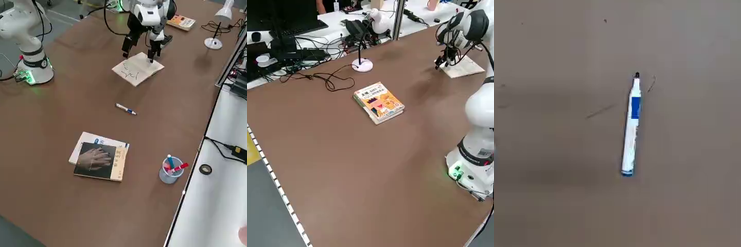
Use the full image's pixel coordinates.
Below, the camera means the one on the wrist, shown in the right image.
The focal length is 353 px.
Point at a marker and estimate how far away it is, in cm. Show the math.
Pixel: (630, 129)
Opposite edges: (626, 176), (637, 72)
Size in the image = √((637 - 626)² + (176 - 72)²) = 105 px
True size ≈ 13.8 cm
Distance = focal length × true size / size in the image = 353 × 13.8 / 105 = 46.4 cm
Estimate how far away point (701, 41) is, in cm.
43.8
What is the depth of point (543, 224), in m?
0.517
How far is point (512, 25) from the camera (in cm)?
43.8
